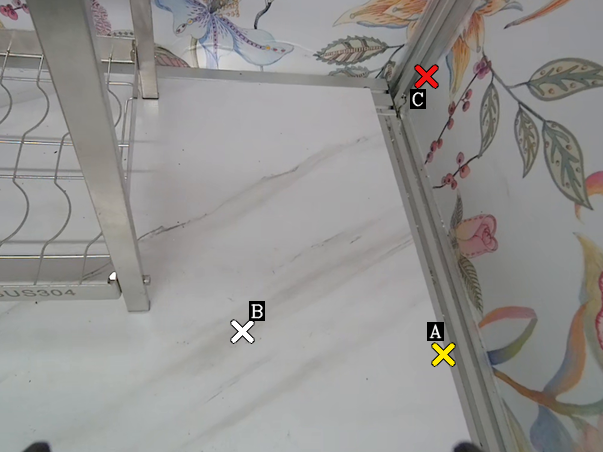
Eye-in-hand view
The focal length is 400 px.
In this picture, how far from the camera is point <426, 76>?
~60.4 centimeters.
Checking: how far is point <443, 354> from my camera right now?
~42.6 centimeters.
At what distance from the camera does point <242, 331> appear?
~38.2 centimeters.
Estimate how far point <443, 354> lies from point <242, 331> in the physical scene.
~20.5 centimeters.
